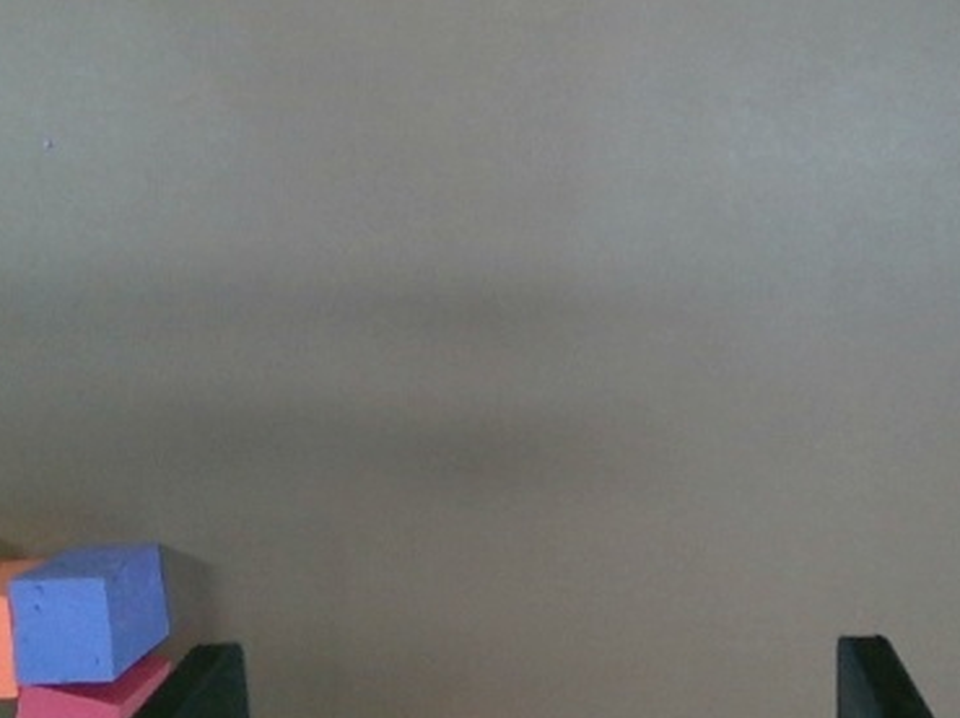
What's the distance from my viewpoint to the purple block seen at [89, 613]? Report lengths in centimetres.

I'd estimate 55.3 centimetres.

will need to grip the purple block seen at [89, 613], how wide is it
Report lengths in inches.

Around 3.3 inches across.

